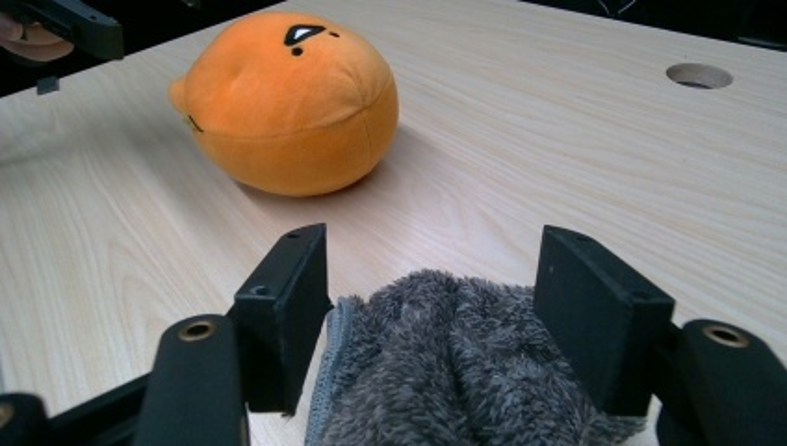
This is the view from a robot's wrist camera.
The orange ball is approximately 11.9 centimeters in width.
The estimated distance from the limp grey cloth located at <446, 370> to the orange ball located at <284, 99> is 16.0 centimeters.
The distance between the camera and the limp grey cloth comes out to 12.9 centimeters.
